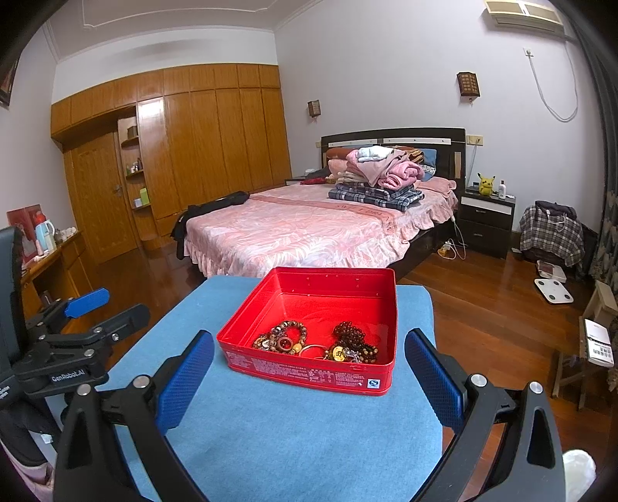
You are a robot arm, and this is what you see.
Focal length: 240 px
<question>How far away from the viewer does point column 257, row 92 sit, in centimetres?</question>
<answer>294.6 cm.</answer>
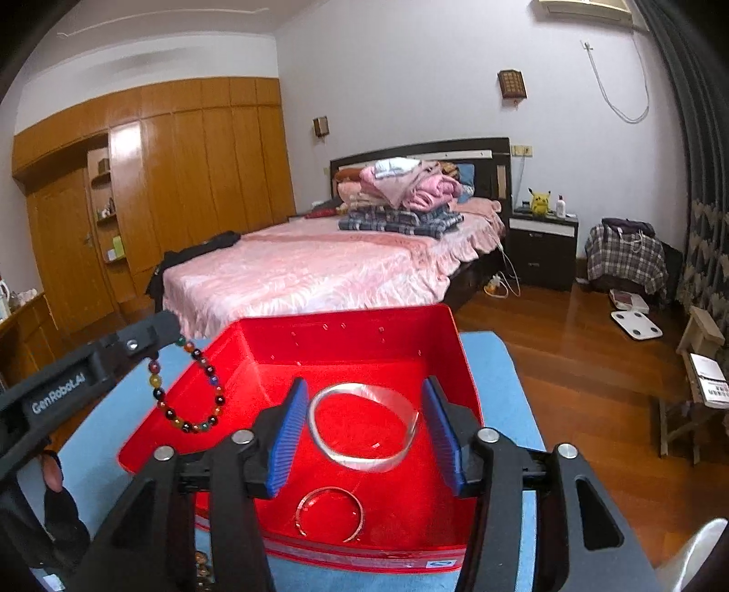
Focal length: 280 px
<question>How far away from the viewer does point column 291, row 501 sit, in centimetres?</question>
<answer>16.9 cm.</answer>
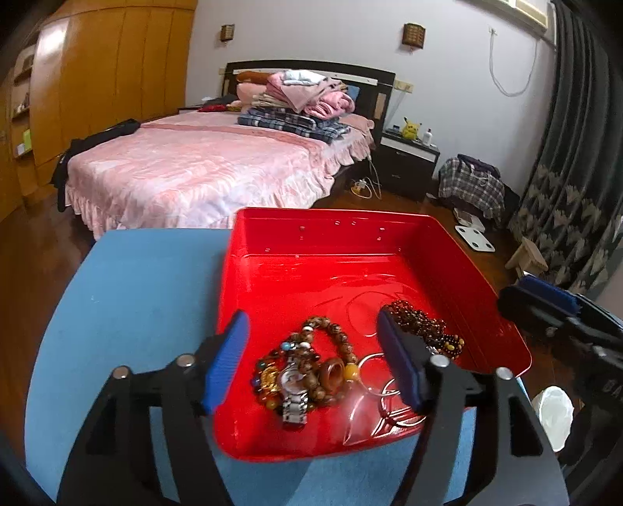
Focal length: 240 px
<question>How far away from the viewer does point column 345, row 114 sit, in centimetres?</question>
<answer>121.7 cm.</answer>
